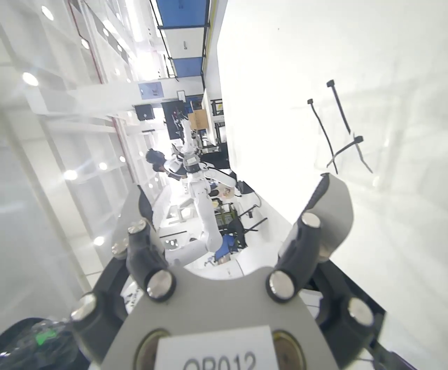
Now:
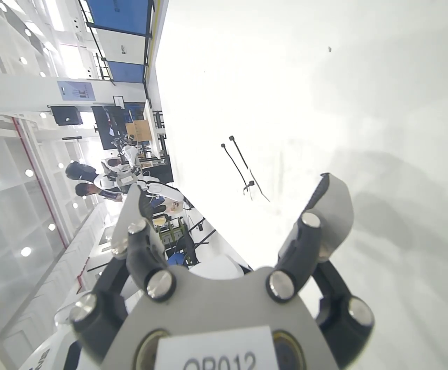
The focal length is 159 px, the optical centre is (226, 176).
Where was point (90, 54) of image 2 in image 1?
[159, 56]
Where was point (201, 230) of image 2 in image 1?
[250, 217]
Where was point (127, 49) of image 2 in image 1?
[188, 44]
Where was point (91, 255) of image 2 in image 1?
[161, 226]
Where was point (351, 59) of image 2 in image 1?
out of view
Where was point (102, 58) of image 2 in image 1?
[169, 57]
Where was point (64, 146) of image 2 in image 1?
[143, 138]
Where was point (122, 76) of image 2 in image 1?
[184, 72]
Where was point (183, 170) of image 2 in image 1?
[242, 151]
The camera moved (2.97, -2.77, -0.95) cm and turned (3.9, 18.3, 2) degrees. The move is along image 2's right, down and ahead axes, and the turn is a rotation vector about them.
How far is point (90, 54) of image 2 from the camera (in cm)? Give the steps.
Match in image 1: (159, 56)
Lens distortion: small
With the camera's turn undone = (159, 56) rotated by (-3.9, -18.3, -2) degrees = (88, 52)
Shift in x = 88 − 90 = -2 px, too small to triangulate
Depth by eye ≈ 423.5 cm
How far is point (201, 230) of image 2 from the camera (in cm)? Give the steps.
Match in image 1: (250, 217)
Lens distortion: small
With the camera's turn undone = (250, 217) rotated by (-3.9, -18.3, -2) degrees = (200, 229)
Shift in x = 200 − 201 = -1 px, too small to triangulate
Depth by eye ≈ 292.0 cm
